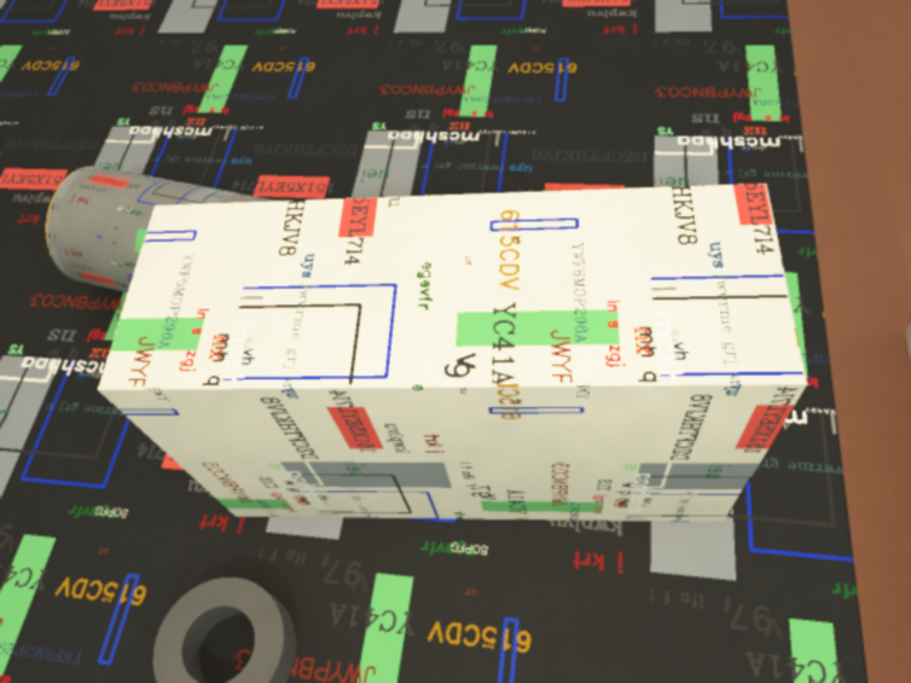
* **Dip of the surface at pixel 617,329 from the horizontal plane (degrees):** 0
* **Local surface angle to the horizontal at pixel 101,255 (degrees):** 58
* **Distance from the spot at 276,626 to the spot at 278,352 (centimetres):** 13.8
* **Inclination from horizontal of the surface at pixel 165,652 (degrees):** 0
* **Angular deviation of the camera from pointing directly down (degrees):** 31
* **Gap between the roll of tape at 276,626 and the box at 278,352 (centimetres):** 3.4
